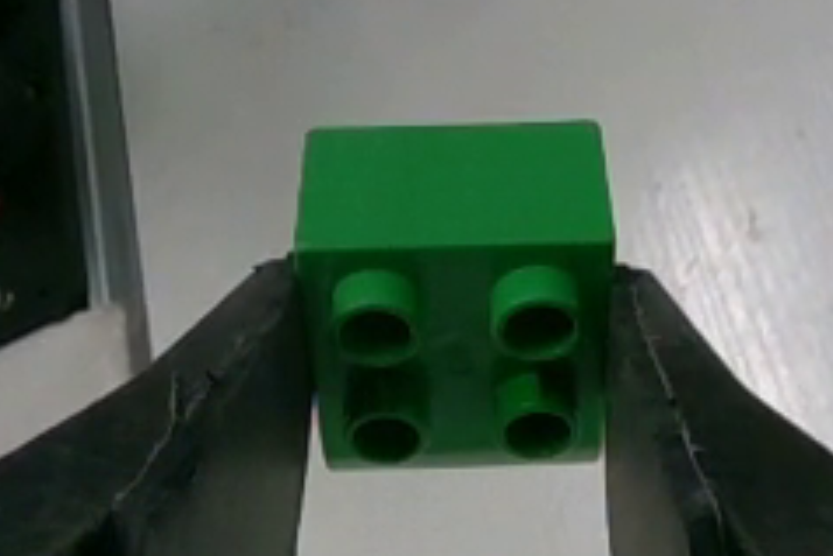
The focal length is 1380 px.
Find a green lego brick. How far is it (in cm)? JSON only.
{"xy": [453, 246], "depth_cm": 13.5}
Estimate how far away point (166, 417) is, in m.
0.10
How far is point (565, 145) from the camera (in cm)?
14.5
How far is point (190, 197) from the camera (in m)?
0.55
